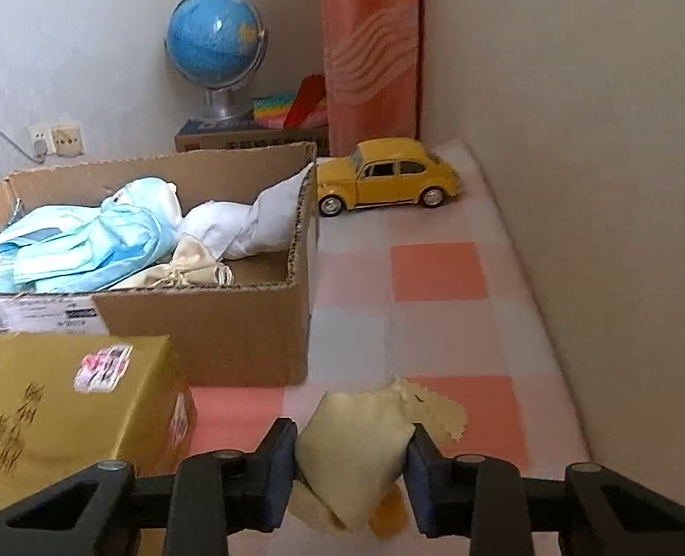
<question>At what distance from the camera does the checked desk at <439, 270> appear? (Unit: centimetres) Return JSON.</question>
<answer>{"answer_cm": 31.8}</answer>
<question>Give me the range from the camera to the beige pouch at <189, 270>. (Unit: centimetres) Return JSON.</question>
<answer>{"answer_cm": 26.2}</answer>
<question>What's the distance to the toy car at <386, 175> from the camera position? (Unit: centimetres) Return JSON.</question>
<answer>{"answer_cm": 36.8}</answer>
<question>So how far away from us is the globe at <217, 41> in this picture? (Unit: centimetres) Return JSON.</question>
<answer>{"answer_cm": 92.6}</answer>
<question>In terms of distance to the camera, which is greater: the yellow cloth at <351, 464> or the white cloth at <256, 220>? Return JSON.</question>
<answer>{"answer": "white cloth"}</answer>
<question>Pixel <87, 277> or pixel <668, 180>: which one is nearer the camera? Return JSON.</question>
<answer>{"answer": "pixel <668, 180>"}</answer>
